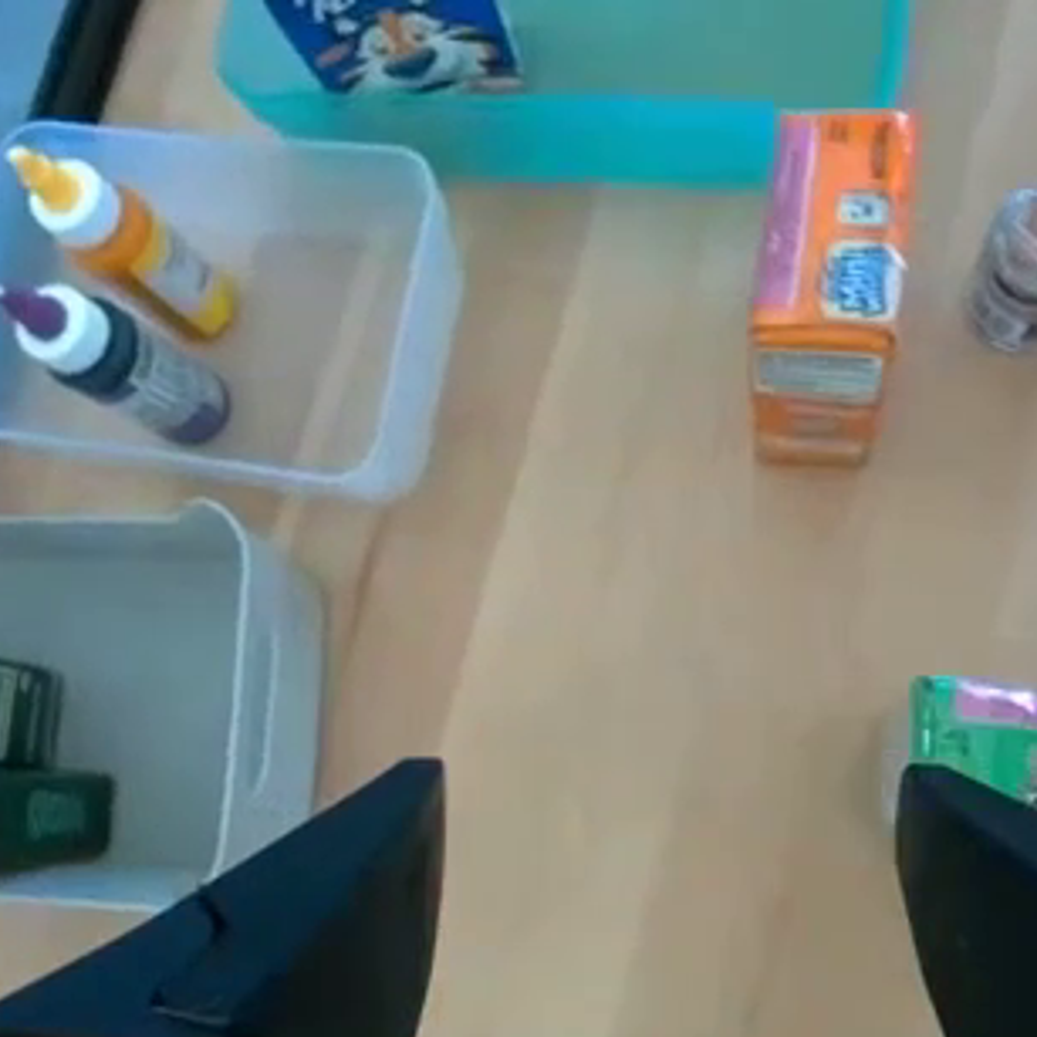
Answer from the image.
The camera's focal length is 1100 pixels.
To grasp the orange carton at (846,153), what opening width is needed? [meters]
For the orange carton at (846,153), the width is 0.038 m.

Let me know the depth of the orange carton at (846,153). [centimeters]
Along the camera's viewing axis, the orange carton at (846,153) is 30.1 cm out.

